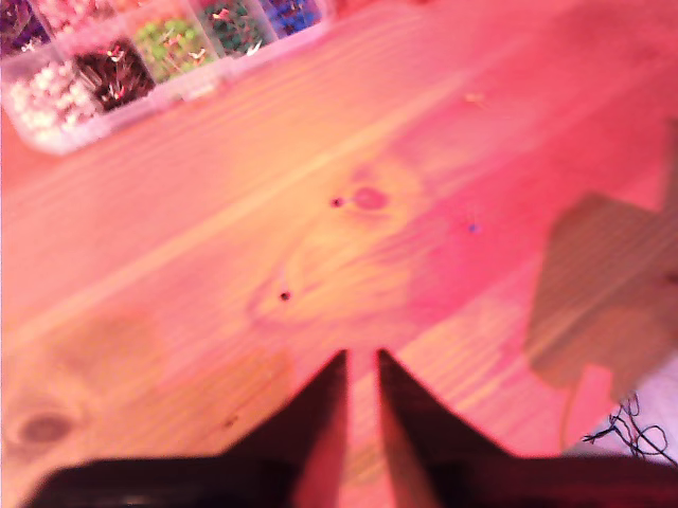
Which one's nearer, point <237, 284> or point <580, 66>?
point <237, 284>
Camera-to-point <645, 225> range? Give it in centimeters. Digits only.
24.7
For this image, is point <222, 375> less than 12 centimeters away from the camera?
no
distance from point <645, 225> to point <46, 214>? Give it in centimeters. Digits only.
27.6
depth of point <46, 214>
Give it in centimeters. Digits only.
18.6
